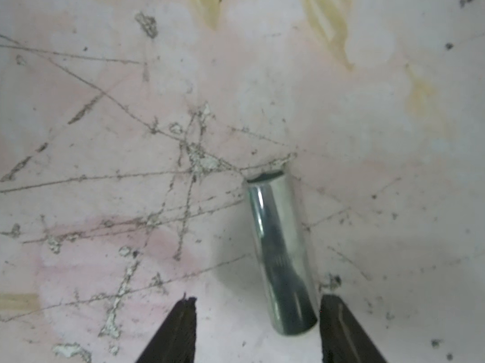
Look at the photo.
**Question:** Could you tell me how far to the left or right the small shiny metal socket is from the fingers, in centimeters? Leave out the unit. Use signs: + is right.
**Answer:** 0.7

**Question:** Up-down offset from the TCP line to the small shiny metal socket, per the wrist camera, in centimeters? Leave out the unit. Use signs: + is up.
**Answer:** 1.2

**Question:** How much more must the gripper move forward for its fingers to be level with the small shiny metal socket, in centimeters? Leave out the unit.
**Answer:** 1.3

